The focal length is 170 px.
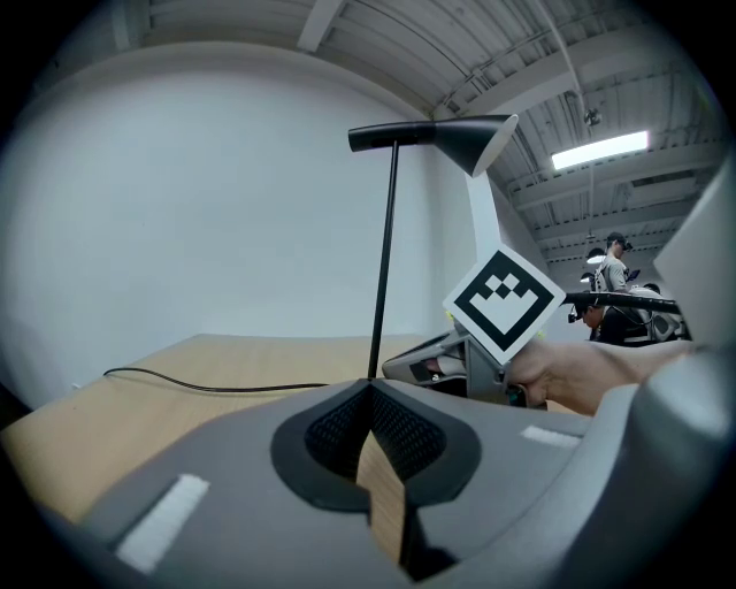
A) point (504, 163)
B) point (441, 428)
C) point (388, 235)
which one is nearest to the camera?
point (441, 428)

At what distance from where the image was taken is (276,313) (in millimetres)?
619

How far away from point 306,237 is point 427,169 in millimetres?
1173

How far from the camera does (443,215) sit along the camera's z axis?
3.879 feet

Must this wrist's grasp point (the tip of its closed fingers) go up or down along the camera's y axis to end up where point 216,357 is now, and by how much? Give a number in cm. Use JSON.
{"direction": "down", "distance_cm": 8.4}

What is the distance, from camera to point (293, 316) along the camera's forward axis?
25.55 inches

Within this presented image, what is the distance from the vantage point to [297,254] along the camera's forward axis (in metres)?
0.669

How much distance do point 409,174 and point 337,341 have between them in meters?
1.176

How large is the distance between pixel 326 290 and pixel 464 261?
2.894 ft

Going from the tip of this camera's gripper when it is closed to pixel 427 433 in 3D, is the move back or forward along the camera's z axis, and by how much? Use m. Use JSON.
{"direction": "back", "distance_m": 0.055}

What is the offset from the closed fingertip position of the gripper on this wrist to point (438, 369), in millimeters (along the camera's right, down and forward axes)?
(59, 18, 37)

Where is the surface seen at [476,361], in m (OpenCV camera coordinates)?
(0.083, 0.052, 0.113)

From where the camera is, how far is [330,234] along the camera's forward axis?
74.5cm

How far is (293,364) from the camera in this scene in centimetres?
33.4

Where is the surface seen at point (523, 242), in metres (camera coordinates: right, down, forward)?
(3.051, -0.992, 2.629)

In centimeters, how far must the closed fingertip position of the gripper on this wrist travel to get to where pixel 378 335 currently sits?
11.3

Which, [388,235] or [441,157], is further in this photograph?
[441,157]

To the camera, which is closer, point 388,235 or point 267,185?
point 388,235

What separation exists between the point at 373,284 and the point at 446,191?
3.317 feet

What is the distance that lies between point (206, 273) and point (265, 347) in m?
0.393

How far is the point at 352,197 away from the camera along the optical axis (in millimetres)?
811

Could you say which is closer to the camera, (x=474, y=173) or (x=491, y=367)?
(x=491, y=367)

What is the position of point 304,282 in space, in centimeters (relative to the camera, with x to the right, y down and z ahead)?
(-25.4, -4.3, 67.7)

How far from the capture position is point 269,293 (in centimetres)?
61.1

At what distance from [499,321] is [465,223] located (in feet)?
3.941

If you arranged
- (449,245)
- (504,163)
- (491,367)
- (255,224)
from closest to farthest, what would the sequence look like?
(491,367)
(255,224)
(449,245)
(504,163)

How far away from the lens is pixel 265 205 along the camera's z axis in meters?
0.611
